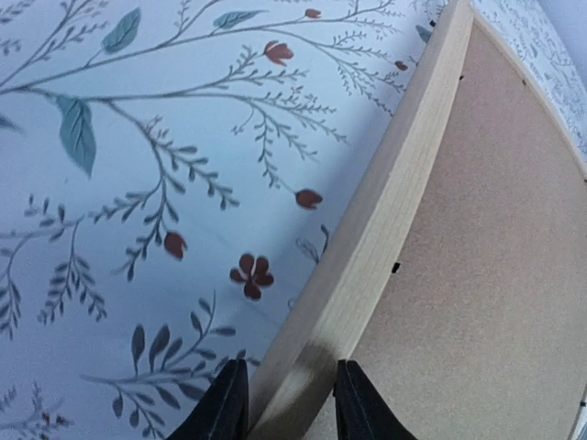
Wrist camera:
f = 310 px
What's the camera depth reading for the surface at (316,260)? Give it in m. Just the number.
0.127
Estimate how far the surface at (347,285) lies from the surface at (401,312) in the physical scene. Give it in m. Just the number.
0.038
In this picture, how far from the camera is the surface at (401,312)? Give it in m. Just the number.
0.122
What distance is the surface at (279,291) from the camera at? Give it in m. Just the number.
0.120
How far away does the surface at (412,310) sit from the point where this was shot? Give it in m. Just the number.
0.124
Quick one: depth of the surface at (347,285)? Give it in m. Just the number.
0.102
I'd like the distance from the camera to the surface at (50,177). Give it in m. Just the number.
0.095
